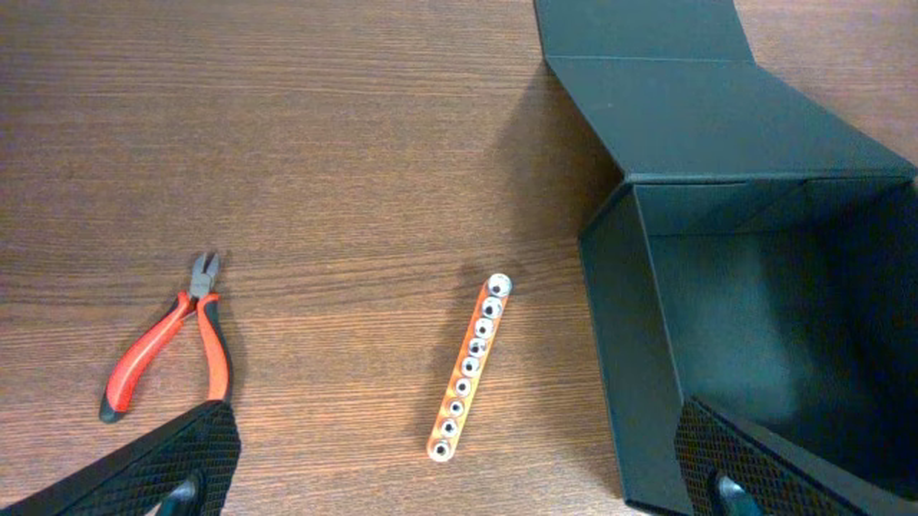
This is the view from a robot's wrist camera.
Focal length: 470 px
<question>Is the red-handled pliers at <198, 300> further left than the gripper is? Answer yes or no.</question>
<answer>Yes</answer>
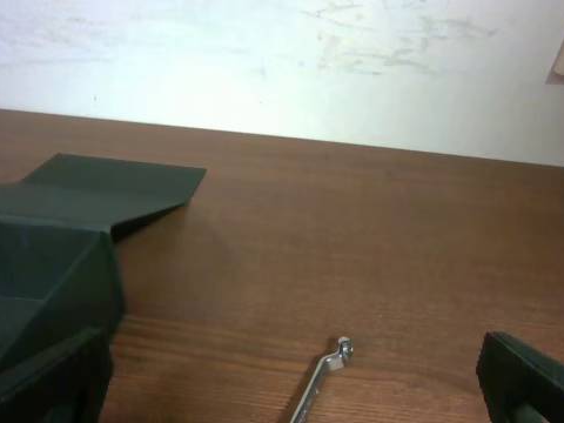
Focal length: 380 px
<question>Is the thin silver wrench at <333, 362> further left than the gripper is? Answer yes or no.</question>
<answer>No</answer>
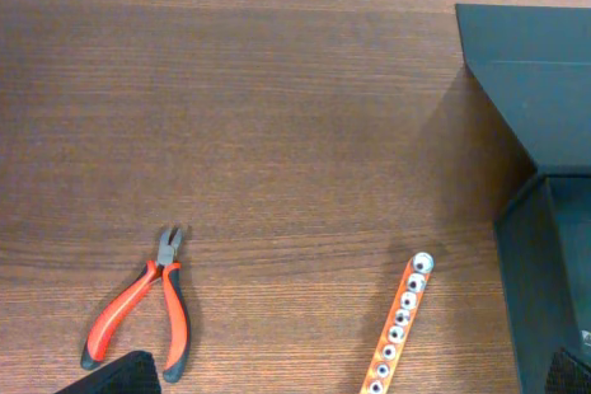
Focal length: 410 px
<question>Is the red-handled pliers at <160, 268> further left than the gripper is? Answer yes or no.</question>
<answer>Yes</answer>
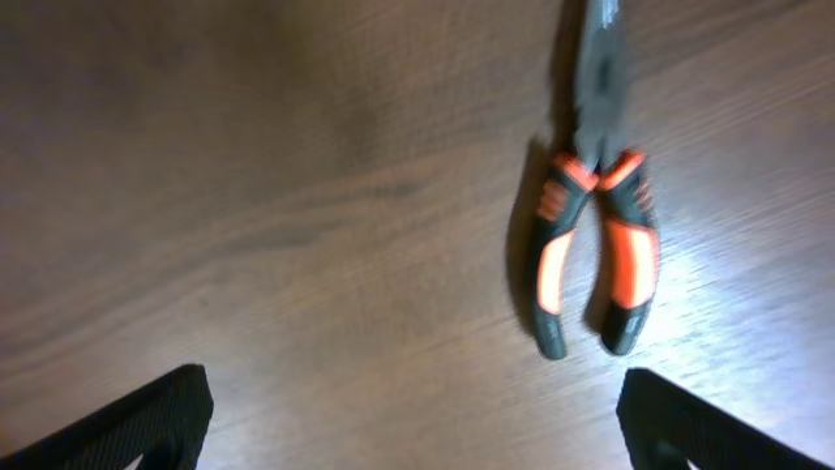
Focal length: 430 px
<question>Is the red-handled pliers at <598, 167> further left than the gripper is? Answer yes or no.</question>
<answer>No</answer>
